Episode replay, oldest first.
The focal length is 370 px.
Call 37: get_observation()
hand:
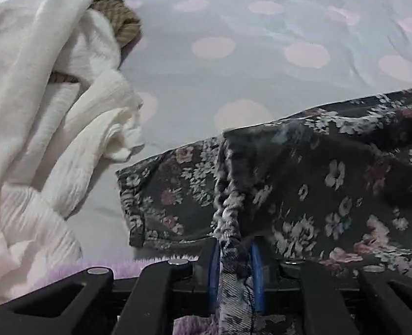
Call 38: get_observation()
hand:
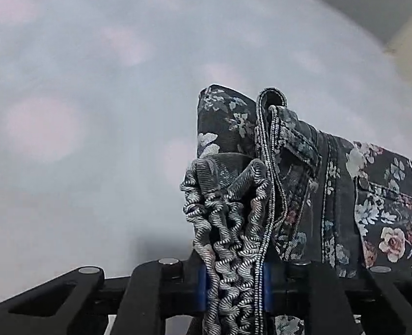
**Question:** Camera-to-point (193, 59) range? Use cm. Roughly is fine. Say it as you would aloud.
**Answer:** forty-nine centimetres

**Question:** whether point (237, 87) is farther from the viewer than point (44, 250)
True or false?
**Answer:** true

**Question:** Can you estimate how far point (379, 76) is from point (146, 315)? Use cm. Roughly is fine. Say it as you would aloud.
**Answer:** one hundred seven centimetres

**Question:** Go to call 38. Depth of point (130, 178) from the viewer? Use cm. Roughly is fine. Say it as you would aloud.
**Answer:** thirty-two centimetres

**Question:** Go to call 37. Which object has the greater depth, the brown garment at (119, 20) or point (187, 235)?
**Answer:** the brown garment at (119, 20)

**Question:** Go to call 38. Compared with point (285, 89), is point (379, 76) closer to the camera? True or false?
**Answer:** false

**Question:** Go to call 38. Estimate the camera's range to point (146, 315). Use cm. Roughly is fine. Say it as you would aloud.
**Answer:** seven centimetres

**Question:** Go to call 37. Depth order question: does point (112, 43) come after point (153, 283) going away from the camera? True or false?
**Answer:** true

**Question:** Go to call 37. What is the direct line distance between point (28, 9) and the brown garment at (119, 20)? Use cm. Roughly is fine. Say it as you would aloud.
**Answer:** eighteen centimetres

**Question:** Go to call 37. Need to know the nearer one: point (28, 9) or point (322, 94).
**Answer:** point (28, 9)

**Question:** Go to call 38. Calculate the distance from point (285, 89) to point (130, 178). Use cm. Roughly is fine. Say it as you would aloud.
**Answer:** thirty-five centimetres

